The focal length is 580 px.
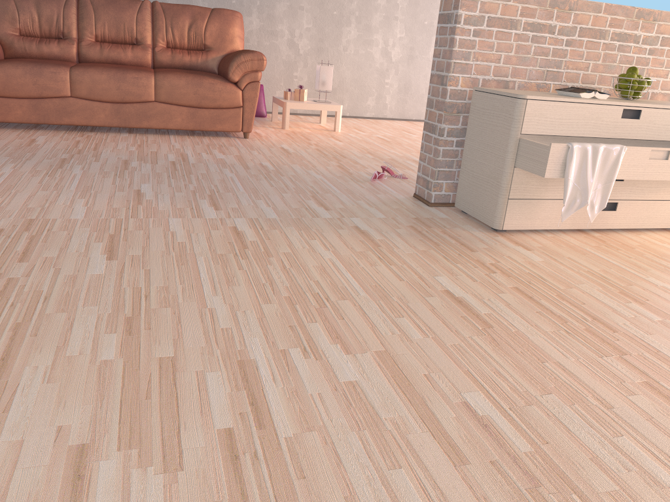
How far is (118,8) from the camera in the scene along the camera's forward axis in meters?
4.62

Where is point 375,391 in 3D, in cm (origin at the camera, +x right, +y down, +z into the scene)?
(9, 32, 133)

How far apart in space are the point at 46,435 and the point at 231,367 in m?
0.41

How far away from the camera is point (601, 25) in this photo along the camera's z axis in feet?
9.62

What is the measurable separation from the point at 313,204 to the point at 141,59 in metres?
2.65

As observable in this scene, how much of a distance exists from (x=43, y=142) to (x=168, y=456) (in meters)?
3.26

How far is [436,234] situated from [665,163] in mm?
1031

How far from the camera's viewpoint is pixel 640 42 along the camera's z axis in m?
3.03

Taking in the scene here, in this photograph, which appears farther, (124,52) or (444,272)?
(124,52)

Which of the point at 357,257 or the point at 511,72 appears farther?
the point at 511,72

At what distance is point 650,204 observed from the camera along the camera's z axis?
2.83 meters

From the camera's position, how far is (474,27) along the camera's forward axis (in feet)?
8.99

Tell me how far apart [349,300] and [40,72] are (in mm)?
3261

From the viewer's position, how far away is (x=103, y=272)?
1.84m

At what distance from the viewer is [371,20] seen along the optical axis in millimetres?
6201

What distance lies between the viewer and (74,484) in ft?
3.22

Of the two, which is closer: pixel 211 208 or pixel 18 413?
pixel 18 413

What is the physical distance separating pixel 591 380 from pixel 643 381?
14 cm

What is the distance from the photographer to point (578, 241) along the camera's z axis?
263 centimetres

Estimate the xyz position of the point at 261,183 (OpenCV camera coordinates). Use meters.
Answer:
(-0.40, -0.37, 3.16)

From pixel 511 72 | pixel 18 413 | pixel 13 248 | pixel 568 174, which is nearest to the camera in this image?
pixel 18 413

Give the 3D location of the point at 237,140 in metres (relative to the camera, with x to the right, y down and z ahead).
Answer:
(-0.74, -0.84, 4.40)

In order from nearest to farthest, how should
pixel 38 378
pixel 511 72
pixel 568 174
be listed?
pixel 38 378 < pixel 568 174 < pixel 511 72
